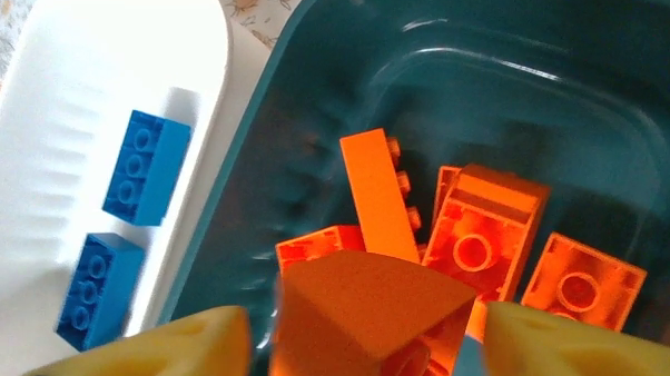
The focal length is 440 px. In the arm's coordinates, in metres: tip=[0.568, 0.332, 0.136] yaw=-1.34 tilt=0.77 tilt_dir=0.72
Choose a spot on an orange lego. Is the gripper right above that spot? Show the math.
Orange lego: at (582, 284)
Where the gripper would land: (462, 288)
Gap right in the image ~ 0.046 m
Gap up in the image ~ 0.004 m
Image right, in the arm's axes = (cos(yaw), sin(yaw)) = (cos(-1.34), sin(-1.34)) = (0.229, -0.973)
Image up, in the arm's axes = (-sin(yaw), cos(yaw)) = (0.973, 0.229)
Move = gap right * image right + gap up * image up = 0.046 * (0.229, -0.973) + 0.004 * (0.973, 0.229) = (0.014, -0.044) m
Target = tip + move = (0.568, 0.332) + (0.014, -0.044) = (0.582, 0.288) m
Distance to move = sqrt(0.014**2 + (-0.044)**2) = 0.046 m
Lined up (within 0.02 m)? 0.046 >= 0.02, so no
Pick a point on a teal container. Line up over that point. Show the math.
Teal container: at (562, 76)
Where the gripper would land: (462, 288)
Gap right in the image ~ 0.048 m
Gap up in the image ~ 0.086 m
Image right, in the arm's axes = (cos(yaw), sin(yaw)) = (cos(-1.34), sin(-1.34)) = (0.229, -0.973)
Image up, in the arm's axes = (-sin(yaw), cos(yaw)) = (0.973, 0.229)
Move = gap right * image right + gap up * image up = 0.048 * (0.229, -0.973) + 0.086 * (0.973, 0.229) = (0.095, -0.027) m
Target = tip + move = (0.568, 0.332) + (0.095, -0.027) = (0.663, 0.305) m
Distance to move = sqrt(0.095**2 + (-0.027)**2) = 0.099 m
Lined up before the move (within 0.02 m)? 0.099 >= 0.02, so no
